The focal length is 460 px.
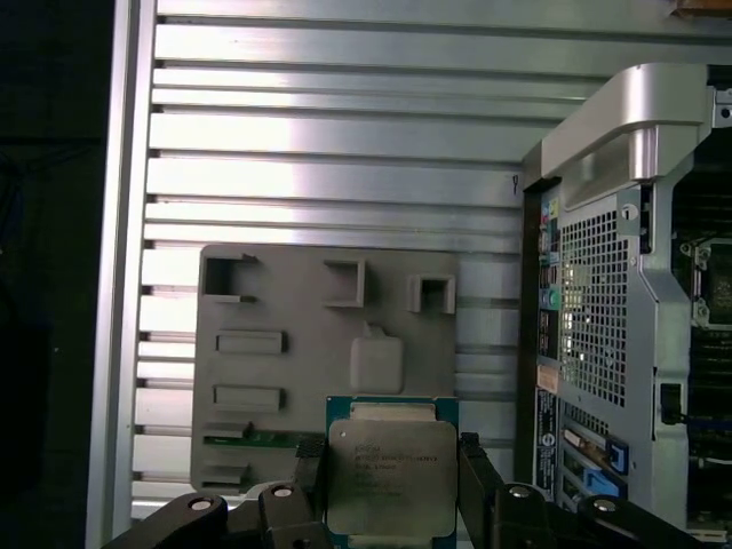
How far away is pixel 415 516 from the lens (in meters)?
0.148

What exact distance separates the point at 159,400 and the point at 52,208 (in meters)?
1.119

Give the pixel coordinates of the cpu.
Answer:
(391, 474)

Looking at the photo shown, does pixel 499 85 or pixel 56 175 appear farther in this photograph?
pixel 56 175

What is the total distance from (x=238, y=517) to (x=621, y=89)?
0.257 m

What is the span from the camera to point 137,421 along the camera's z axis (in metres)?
0.386

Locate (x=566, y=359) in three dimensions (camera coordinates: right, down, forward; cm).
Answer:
(14.2, 5.6, 31.6)

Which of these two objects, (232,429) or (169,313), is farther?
(169,313)

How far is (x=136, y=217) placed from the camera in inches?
15.44

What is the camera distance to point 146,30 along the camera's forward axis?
0.397 meters

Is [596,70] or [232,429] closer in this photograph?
[232,429]

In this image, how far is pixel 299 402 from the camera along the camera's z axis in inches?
14.94

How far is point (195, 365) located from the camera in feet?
1.250

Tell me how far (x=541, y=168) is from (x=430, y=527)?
273mm

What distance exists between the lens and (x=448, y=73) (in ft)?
1.297

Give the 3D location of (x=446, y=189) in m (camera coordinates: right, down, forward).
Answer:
(0.071, -0.078, 0.392)

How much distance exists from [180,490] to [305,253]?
228 mm

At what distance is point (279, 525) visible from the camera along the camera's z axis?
3.66 inches
